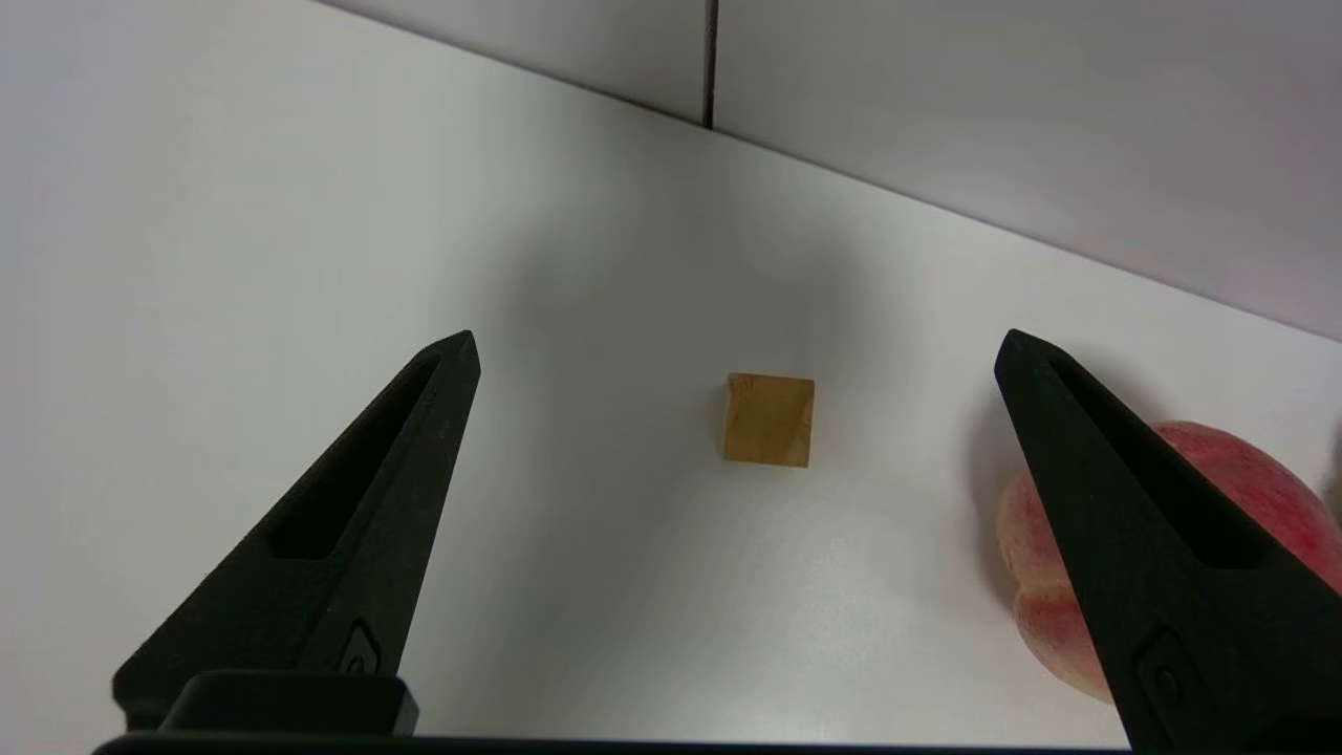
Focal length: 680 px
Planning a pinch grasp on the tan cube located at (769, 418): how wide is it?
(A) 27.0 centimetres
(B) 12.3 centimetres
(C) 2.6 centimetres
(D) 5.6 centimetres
C

